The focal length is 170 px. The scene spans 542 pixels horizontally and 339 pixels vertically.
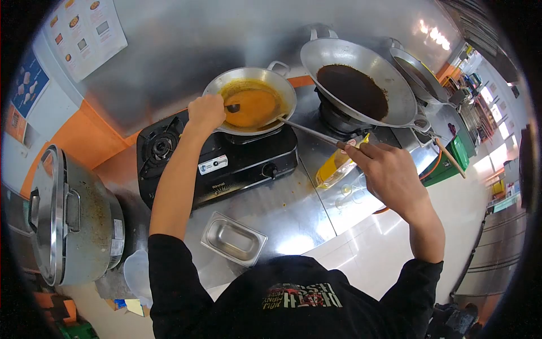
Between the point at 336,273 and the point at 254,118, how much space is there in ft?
1.740

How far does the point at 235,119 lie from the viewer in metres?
0.530

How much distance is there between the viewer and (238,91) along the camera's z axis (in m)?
0.575

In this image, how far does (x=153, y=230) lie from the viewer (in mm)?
227

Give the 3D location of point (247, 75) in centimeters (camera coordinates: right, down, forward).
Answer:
(-8.0, -34.2, 56.7)

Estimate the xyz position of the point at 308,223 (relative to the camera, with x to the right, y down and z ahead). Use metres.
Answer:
(0.137, 0.191, 0.573)

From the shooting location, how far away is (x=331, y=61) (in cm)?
62.5

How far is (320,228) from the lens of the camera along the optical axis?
1.873 ft

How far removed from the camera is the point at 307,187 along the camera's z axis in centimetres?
62.7

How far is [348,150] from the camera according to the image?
0.267 meters

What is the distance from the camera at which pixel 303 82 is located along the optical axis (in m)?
0.920

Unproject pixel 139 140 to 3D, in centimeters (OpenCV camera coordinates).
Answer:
(-48.9, -10.9, 51.8)

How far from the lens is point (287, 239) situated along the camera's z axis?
0.557m
